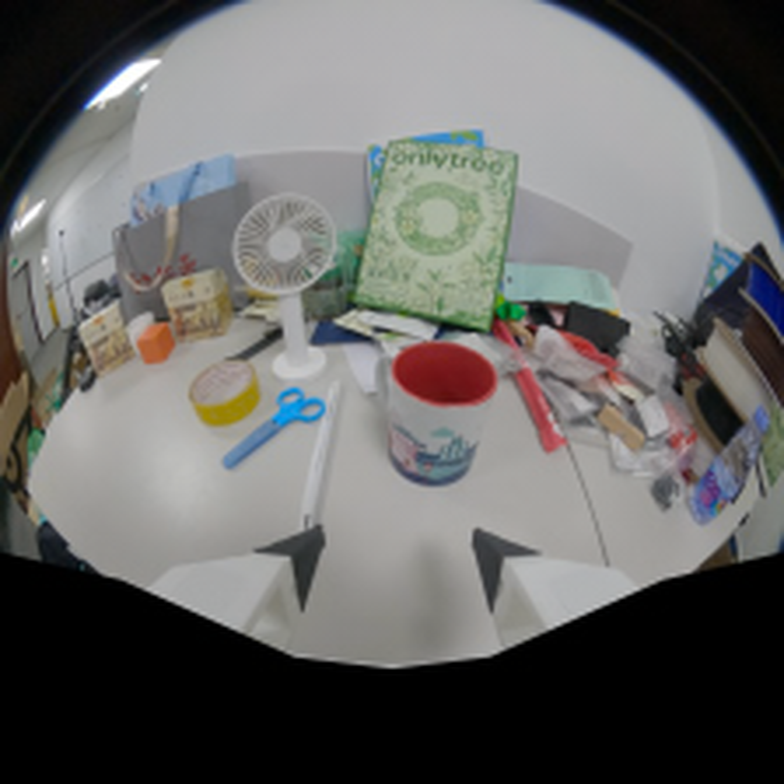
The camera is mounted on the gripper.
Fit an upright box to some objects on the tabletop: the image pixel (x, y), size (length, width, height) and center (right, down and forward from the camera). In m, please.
- red and white mug: [435, 397]; [0.110, 0.084, 0.093]; [0.022, 0.016, 0.254] m

